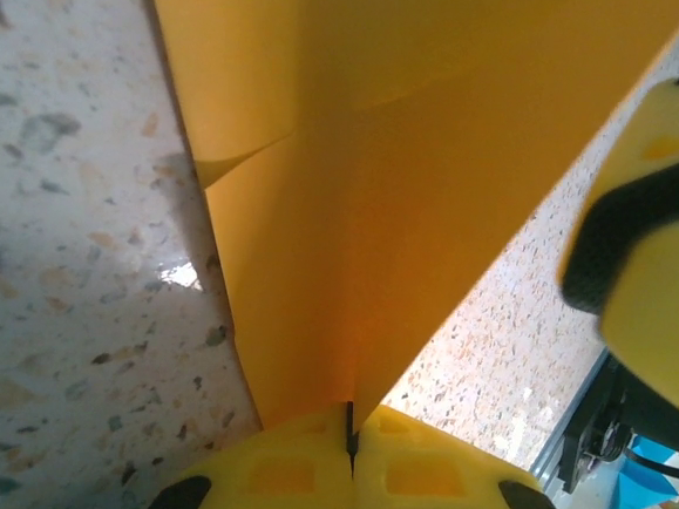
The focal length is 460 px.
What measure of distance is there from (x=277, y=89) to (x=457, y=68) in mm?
28

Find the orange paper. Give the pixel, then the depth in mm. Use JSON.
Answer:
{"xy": [406, 156], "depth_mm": 75}

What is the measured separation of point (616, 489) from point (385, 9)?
87.8cm

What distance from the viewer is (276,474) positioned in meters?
0.070

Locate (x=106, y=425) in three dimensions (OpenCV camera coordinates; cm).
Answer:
(-3.2, 2.3, 6.2)

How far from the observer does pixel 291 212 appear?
0.238ft

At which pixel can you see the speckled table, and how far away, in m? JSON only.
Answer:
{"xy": [66, 273], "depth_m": 0.054}

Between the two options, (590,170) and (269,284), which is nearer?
(269,284)

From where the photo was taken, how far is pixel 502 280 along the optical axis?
0.502 ft

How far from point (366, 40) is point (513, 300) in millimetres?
124

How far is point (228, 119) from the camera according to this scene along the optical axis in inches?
2.43

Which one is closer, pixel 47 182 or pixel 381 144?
pixel 47 182

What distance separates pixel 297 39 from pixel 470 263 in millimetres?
41

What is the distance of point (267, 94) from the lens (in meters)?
0.064

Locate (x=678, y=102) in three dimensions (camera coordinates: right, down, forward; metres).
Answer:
(0.050, -0.022, 0.066)

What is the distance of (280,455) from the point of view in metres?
0.069

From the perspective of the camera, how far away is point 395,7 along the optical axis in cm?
6.7

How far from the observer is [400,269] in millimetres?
79

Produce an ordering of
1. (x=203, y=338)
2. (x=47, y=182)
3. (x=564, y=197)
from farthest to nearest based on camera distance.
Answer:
(x=564, y=197) → (x=203, y=338) → (x=47, y=182)
